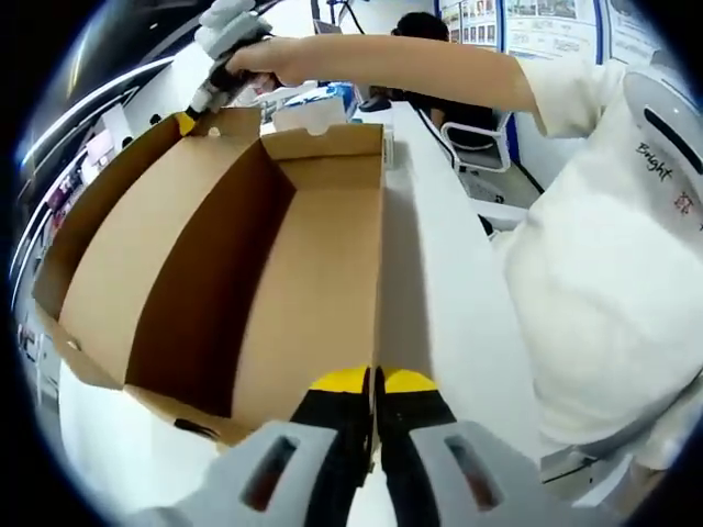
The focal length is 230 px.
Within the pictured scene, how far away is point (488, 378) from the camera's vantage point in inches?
5.60

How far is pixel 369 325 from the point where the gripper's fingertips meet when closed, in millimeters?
56

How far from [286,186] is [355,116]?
377 mm

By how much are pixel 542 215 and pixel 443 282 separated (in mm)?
169

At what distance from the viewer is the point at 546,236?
0.663 feet

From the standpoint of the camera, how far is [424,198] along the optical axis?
27.2 cm

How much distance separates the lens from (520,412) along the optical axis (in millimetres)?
120

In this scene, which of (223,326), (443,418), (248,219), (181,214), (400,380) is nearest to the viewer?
(443,418)

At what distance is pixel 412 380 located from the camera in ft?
0.288

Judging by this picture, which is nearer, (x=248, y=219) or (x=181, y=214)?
(x=181, y=214)

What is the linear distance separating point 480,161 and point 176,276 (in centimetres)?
119.9

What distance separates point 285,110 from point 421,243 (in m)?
0.238

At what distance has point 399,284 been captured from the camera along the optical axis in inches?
7.95

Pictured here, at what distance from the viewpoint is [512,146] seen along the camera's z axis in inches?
62.28

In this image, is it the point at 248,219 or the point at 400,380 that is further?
the point at 248,219

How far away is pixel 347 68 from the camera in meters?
0.178

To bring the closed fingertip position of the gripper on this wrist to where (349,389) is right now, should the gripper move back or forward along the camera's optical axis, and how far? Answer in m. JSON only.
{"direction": "back", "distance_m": 0.043}

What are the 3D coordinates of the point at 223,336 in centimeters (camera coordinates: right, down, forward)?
(-13.7, 6.6, 17.9)

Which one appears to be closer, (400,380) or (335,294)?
(400,380)

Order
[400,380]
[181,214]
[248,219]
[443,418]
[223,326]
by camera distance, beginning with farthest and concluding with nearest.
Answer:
1. [248,219]
2. [223,326]
3. [181,214]
4. [400,380]
5. [443,418]

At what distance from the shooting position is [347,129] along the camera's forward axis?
0.748 feet

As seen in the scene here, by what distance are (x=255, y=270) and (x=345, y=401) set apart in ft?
0.615

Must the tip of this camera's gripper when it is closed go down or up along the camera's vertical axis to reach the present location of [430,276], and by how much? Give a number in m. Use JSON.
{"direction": "up", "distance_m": 0.042}

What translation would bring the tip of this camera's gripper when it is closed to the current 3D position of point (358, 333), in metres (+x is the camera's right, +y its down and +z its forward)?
(-0.005, 0.002, 0.054)

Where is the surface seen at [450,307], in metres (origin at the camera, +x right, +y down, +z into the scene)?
(0.069, 0.035, 0.182)

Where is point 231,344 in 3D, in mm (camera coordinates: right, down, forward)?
(-126, 71, 176)

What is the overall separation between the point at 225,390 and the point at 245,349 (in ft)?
0.143
